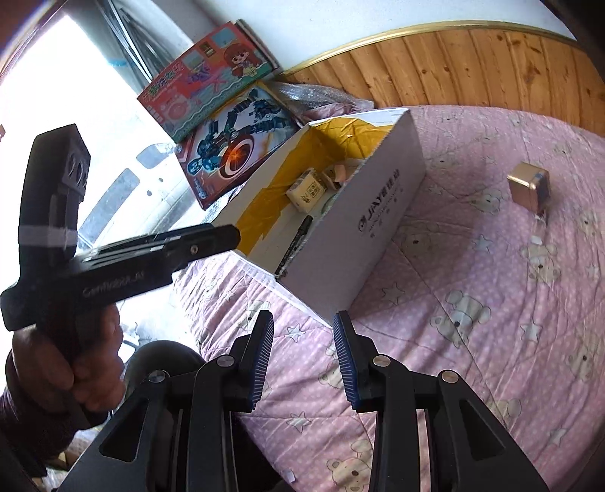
Query: How far away from the viewer does the spot at pixel (443, 217) sit? Answer in centimetres. No need to be exact. Number only.
Result: 27
Query: How far away from the viewer does the spot at pixel (204, 93) sit? Answer in centimetres. No need to be exact. Number only.
Result: 65
Query: How far away from the viewer does the spot at pixel (140, 408) sit? Answer in centimetres. No need to be exact. Number only.
Result: 5
Query: How far away from the viewer does the spot at pixel (373, 128) sit? Answer in centimetres. No need to be exact. Number only.
Result: 34
Query: How far away from the viewer does the spot at pixel (191, 96) sit? Answer in centimetres. No need to be exact. Number only.
Result: 64
Query: How far away from the viewer does the spot at pixel (231, 356) sit? Answer in centimetres. No need to be exact. Number only.
Result: 8
Query: So how far away from us is the spot at pixel (465, 377) in this picture? Answer in centimetres. No need to be exact. Number only.
Result: 16
Query: How far from the spot at pixel (231, 356) is the spot at pixel (140, 408)? Answer in centimetres. No need to be exact. Number only.
Result: 4
